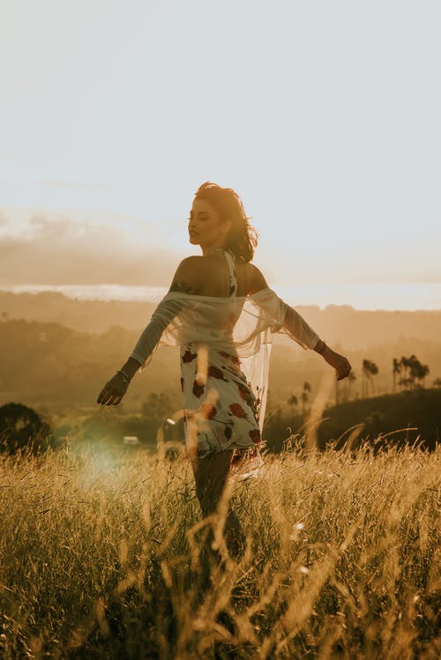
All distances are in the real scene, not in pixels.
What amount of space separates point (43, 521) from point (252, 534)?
1.47m

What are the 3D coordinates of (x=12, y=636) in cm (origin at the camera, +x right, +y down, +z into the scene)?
(-104, 154, 368)

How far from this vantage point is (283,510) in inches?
197

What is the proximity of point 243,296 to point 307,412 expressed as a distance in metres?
1.30

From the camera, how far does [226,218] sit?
4727 mm

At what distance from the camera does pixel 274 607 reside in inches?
141

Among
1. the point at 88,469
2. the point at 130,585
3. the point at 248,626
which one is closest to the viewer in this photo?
the point at 248,626

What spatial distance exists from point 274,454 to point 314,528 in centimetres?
195

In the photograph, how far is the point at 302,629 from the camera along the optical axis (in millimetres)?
3549

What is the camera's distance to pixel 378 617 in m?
3.76

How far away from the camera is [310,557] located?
13.6 feet

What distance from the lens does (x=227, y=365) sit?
4.59 m

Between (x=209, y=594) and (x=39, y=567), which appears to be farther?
(x=39, y=567)

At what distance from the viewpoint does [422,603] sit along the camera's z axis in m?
3.86

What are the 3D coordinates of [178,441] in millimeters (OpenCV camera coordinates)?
(-274, 733, 4789)

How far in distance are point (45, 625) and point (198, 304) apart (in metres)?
1.98

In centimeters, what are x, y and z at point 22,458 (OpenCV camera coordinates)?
(-202, 132, 749)

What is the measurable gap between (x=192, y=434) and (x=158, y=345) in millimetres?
583

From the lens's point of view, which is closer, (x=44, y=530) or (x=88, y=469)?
(x=44, y=530)

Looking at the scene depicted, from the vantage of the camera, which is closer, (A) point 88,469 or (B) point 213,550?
(B) point 213,550

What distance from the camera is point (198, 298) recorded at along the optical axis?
447cm

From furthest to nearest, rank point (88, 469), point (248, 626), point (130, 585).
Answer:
point (88, 469), point (130, 585), point (248, 626)

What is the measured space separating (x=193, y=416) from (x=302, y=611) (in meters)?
1.36
